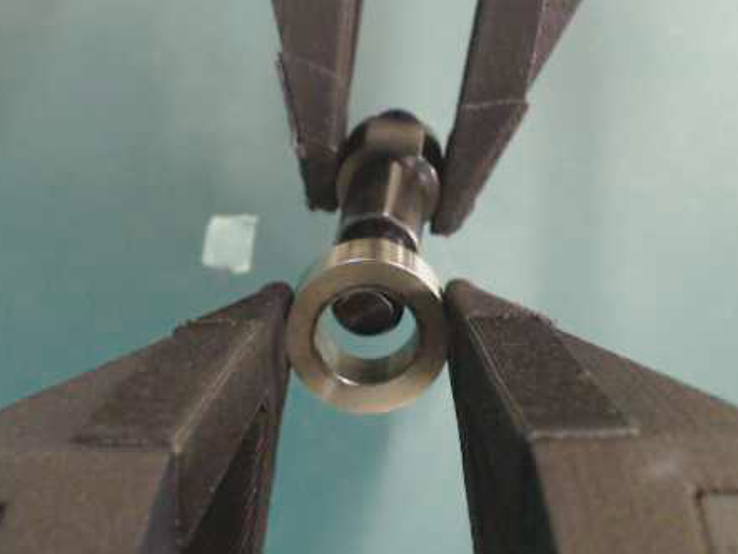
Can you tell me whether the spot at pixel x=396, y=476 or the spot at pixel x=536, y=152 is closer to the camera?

The spot at pixel x=396, y=476 is closest.

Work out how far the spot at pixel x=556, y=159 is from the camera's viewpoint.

Somewhere near 217 millimeters.

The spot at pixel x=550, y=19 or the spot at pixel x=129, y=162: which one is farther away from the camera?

the spot at pixel x=129, y=162

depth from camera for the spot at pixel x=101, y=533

Estimated at 69 millimeters.

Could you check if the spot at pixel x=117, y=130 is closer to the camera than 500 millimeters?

Yes

